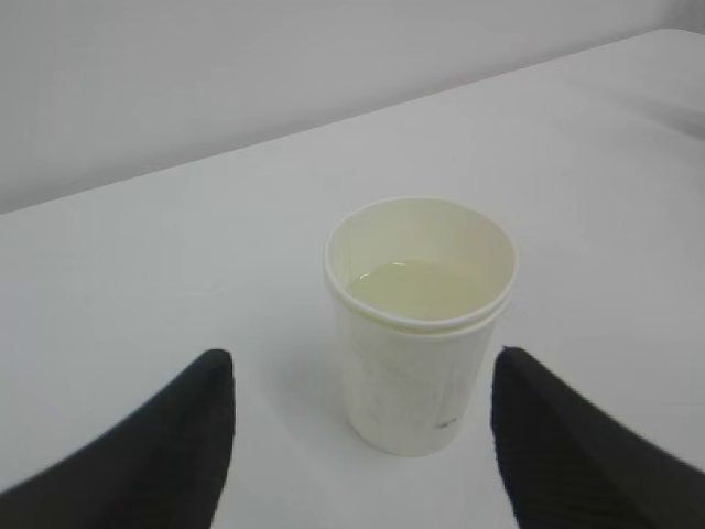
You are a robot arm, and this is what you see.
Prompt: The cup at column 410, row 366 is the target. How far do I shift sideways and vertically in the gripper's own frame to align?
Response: Right by 1.7 cm and down by 3.3 cm

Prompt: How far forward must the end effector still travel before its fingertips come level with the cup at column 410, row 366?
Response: Roughly 5.8 cm

